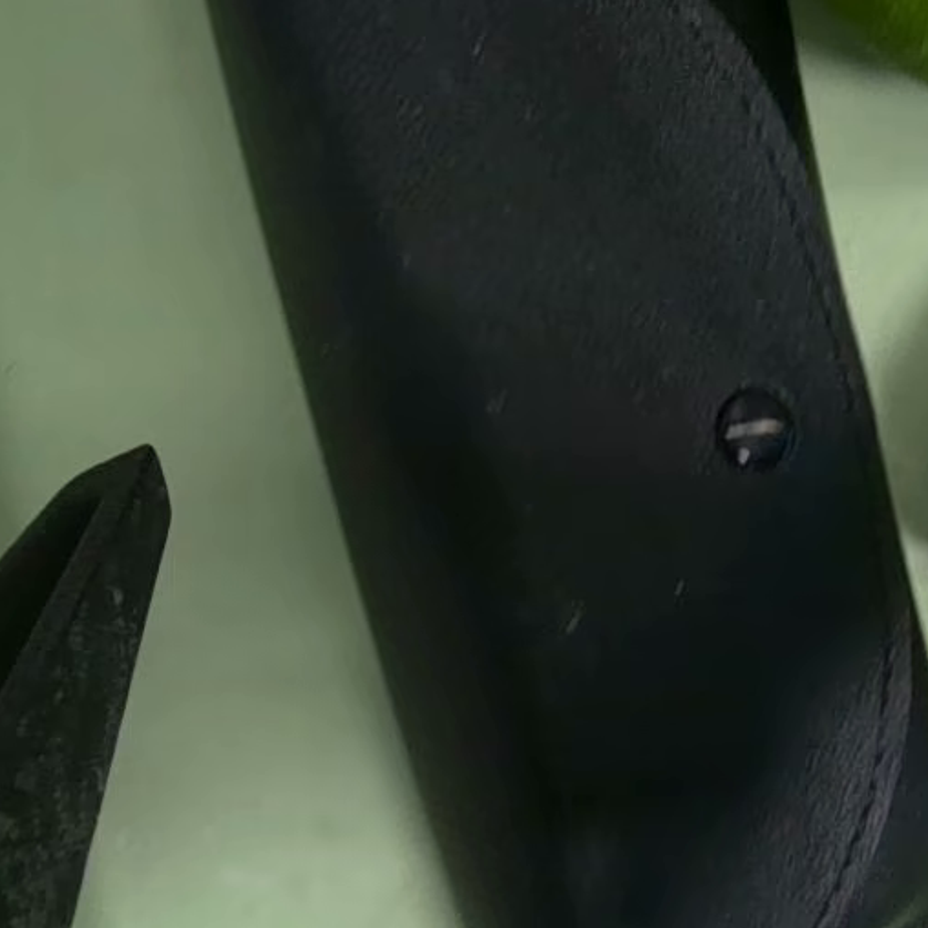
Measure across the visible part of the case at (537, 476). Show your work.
True size: about 6.6 cm
Opposite edges: (342, 523), (870, 398)
Size in the image = sqrt((870 - 342)^2 + (523 - 398)^2) = 543 px
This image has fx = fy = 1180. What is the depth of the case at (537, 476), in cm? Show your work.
Distance = focal length * true size / size in the image = 1180 * 6.6 / 543 = 14.3 cm
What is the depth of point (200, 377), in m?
0.171
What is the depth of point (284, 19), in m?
0.132
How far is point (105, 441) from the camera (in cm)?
17.3
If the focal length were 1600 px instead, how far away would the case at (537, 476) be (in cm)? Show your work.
Distance = focal length * true size / size in the image = 1600 * 6.6 / 543 = 19.4 cm
